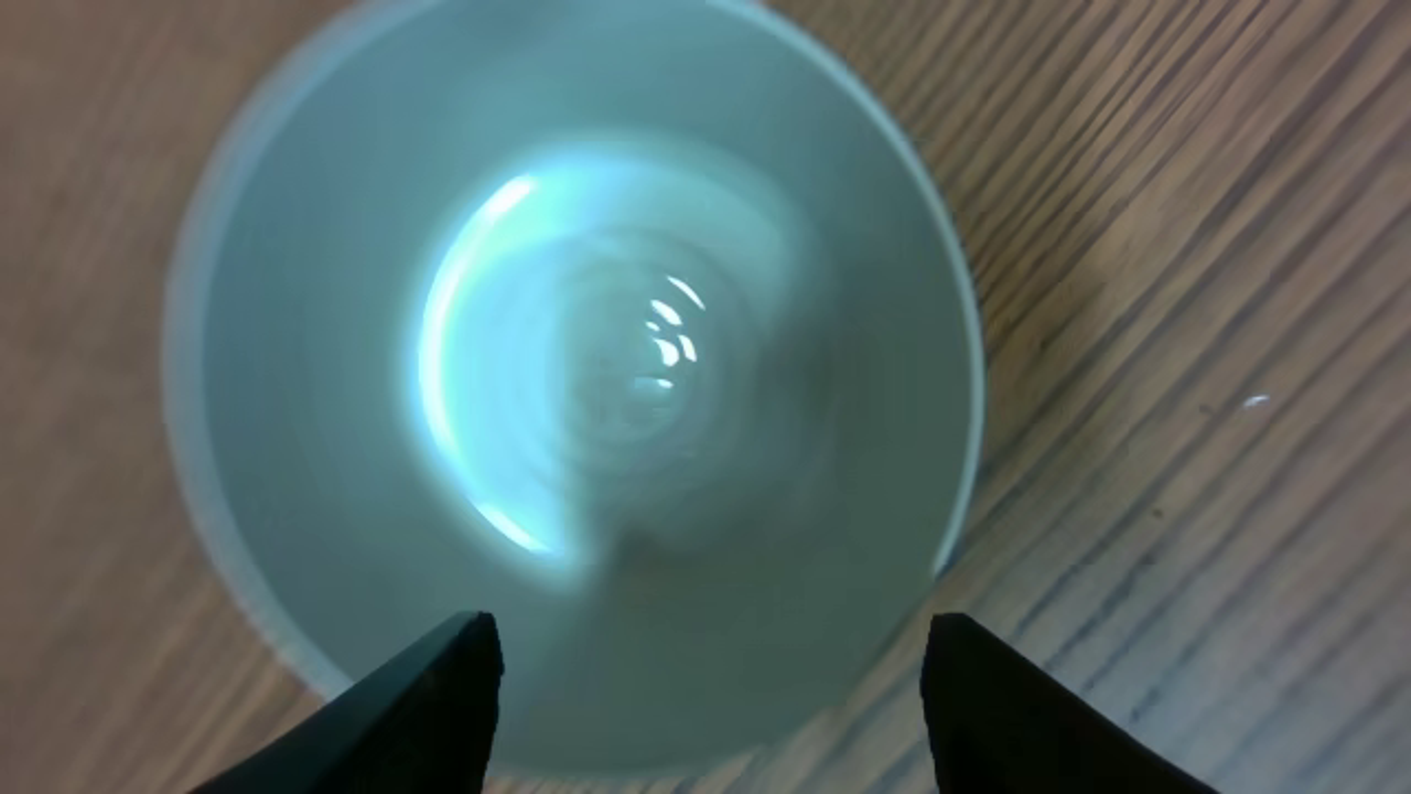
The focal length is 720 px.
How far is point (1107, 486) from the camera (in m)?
0.139
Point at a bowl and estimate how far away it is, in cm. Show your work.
Position in the image: (576, 367)
Edges: (164, 387), (982, 387)
Apparent size = 982 - 164 = 818 px
True size ~ 18.2 cm
Depth = focal length * true size / apparent size = 720 * 18.2 / 818 = 16.0 cm
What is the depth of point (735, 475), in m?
0.149
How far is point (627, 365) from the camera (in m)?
0.148
